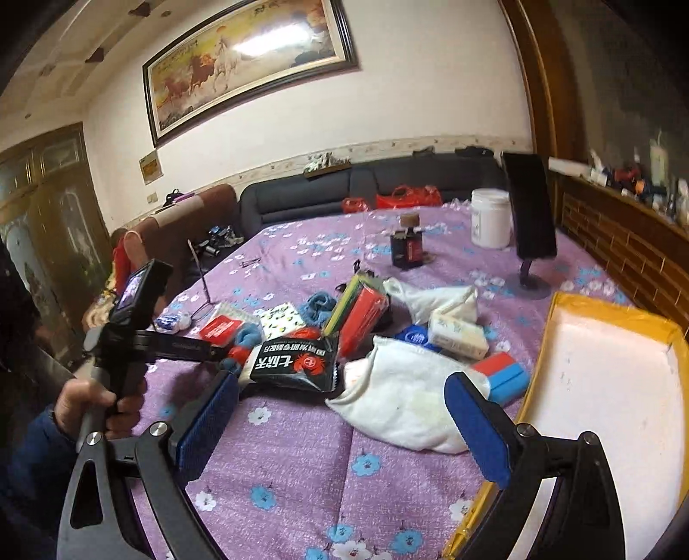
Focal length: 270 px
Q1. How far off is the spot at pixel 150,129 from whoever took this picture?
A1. 162.3 centimetres.

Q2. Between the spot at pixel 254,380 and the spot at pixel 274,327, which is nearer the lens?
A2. The spot at pixel 254,380.

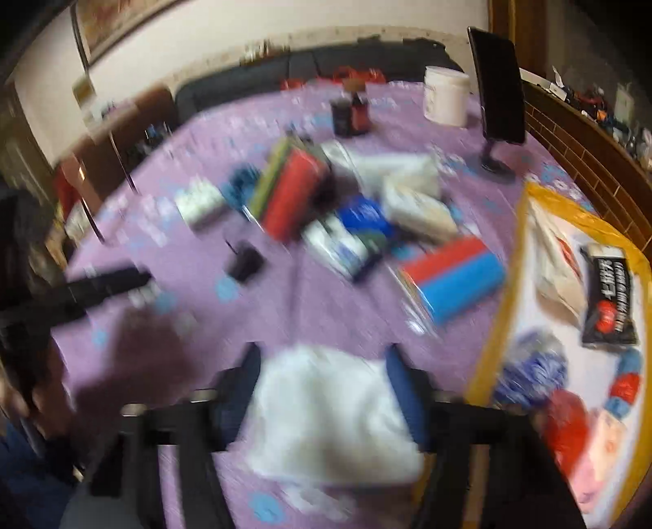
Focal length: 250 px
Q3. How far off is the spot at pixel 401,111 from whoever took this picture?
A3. 39.1 centimetres.

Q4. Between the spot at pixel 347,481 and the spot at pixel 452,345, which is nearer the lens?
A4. The spot at pixel 347,481.

